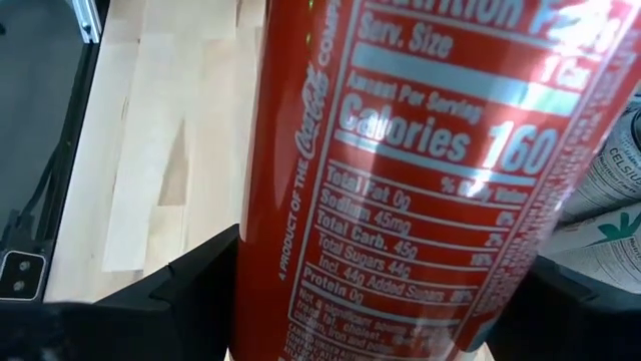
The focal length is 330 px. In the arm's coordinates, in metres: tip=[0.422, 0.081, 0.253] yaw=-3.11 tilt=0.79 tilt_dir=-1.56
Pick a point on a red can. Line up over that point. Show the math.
Red can: at (421, 170)
Where the gripper would land: (358, 235)
Gap right in the image: about 0.003 m
Gap up in the image: about -0.006 m, ignoring height (the point only appears above the landing spot because of the viewpoint)
Image right, in the arm's axes = (cos(yaw), sin(yaw)) = (cos(-3.11), sin(-3.11)) = (-1.000, -0.032)
Image up, in the arm's axes = (-sin(yaw), cos(yaw)) = (0.032, -1.000)
Move = gap right * image right + gap up * image up = 0.003 * (-1.000, -0.032) + (-0.006) * (0.032, -1.000) = (-0.003, 0.006) m
Target = tip + move = (0.422, 0.081) + (-0.003, 0.006) = (0.419, 0.087) m
Length of the move = sqrt((-0.003)^2 + 0.006^2) = 0.007 m
Already lined up (within 0.02 m)? 0.007 < 0.02, so yes
